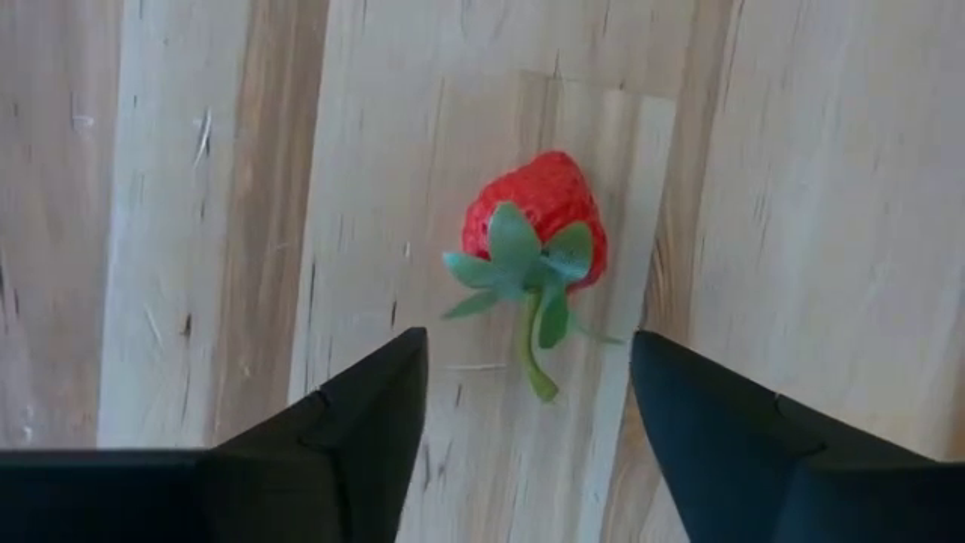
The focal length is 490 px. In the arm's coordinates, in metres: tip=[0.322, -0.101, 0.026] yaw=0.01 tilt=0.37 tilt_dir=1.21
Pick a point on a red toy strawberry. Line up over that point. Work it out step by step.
Red toy strawberry: pixel (531, 257)
Spot straight below the gripper: (516, 350)
Error right in the image ≈ -0.003 m
Error up in the image ≈ 0.023 m
Image right, in the arm's axes = (cos(yaw), sin(yaw)) = (cos(0.01), sin(0.01)) = (1.000, 0.010)
Image up, in the arm's axes = (-sin(yaw), cos(yaw)) = (-0.010, 1.000)
Move = error right × image right + error up × image up = -0.003 × (1.000, 0.010) + 0.023 × (-0.010, 1.000) = (-0.003, 0.023) m
New position = tip + move = (0.322, -0.101) + (-0.003, 0.023) = (0.319, -0.078) m
Distance to move = √((-0.003)² + 0.023²) = 0.023 m
Lined up already (within 0.02 m)? 0.023 ≥ 0.02, so no
